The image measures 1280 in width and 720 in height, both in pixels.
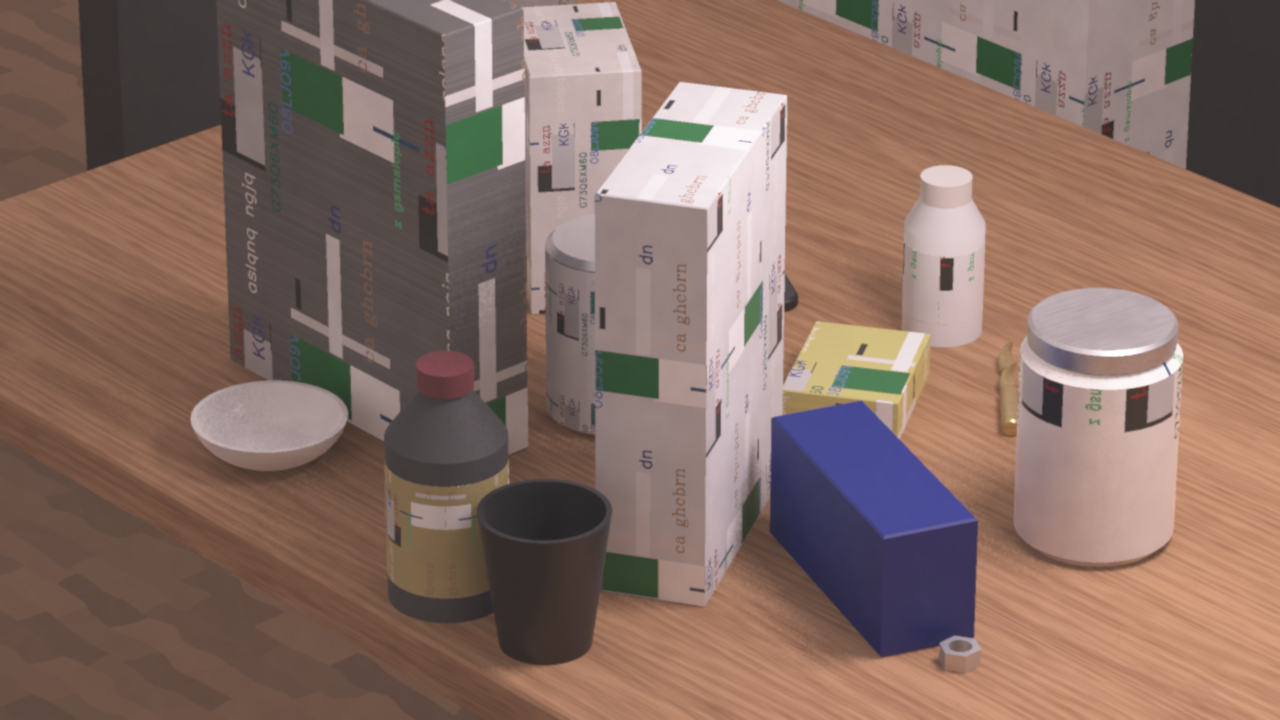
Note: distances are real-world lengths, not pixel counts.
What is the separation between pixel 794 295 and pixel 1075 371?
36.1 centimetres

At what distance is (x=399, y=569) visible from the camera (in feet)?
8.82

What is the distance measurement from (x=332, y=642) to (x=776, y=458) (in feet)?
4.24

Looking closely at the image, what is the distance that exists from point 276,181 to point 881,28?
3.760 feet

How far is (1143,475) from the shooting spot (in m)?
2.72

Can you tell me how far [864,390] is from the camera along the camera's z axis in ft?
9.42

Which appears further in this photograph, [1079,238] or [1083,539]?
[1079,238]

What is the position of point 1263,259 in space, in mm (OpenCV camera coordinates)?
(377, -61, 3088)

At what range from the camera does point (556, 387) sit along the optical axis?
2.88 metres

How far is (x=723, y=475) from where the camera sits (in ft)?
8.88

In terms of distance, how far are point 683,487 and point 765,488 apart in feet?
0.43

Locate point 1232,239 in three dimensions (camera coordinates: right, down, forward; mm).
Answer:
(361, -73, 3113)

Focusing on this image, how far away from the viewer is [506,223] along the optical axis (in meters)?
2.79

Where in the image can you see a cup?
(544, 566)

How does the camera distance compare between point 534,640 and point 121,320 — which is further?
point 121,320

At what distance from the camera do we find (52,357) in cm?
296.9

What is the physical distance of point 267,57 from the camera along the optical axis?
2.84m

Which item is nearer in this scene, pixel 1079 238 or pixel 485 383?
pixel 485 383

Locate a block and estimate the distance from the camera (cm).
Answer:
[873, 528], 263.6 cm
